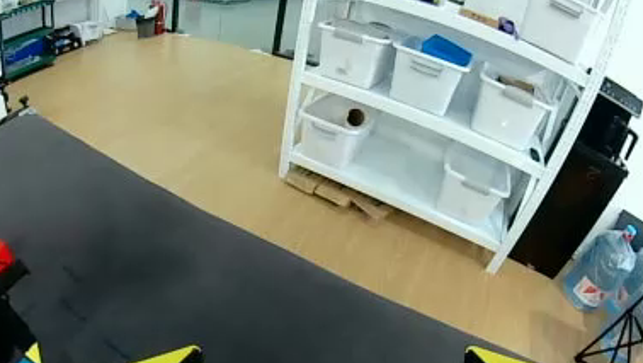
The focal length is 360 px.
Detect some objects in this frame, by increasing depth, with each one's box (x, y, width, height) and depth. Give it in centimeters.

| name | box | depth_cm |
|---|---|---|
| white plastic bin | [471, 65, 85, 85] | 119.0 |
| white plastic bin | [390, 39, 81, 77] | 123.9 |
| white metal shelf | [303, 70, 241, 107] | 128.4 |
| white plastic bin | [318, 20, 75, 69] | 128.5 |
| large plastic water bottle | [563, 225, 73, 87] | 131.4 |
| white plastic bin | [437, 143, 73, 82] | 139.3 |
| white plastic bin | [299, 95, 77, 72] | 151.1 |
| white metal shelf | [291, 130, 213, 122] | 170.9 |

